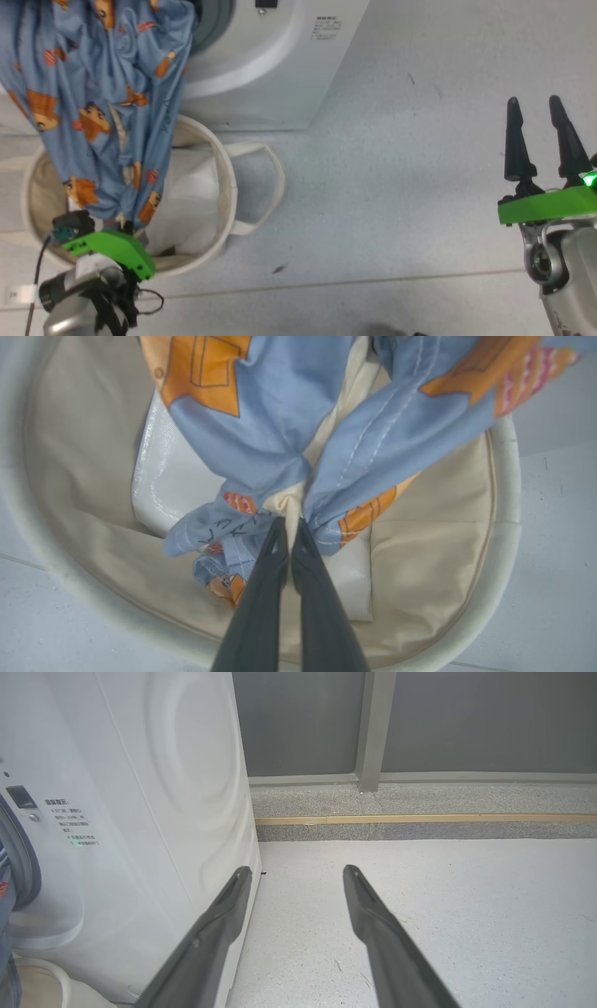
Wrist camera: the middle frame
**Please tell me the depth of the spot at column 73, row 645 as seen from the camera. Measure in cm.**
approx. 28.7 centimetres

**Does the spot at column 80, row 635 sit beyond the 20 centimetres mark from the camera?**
yep

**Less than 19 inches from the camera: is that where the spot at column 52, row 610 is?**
yep

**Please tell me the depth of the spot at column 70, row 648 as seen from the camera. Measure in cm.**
approx. 28.6 centimetres

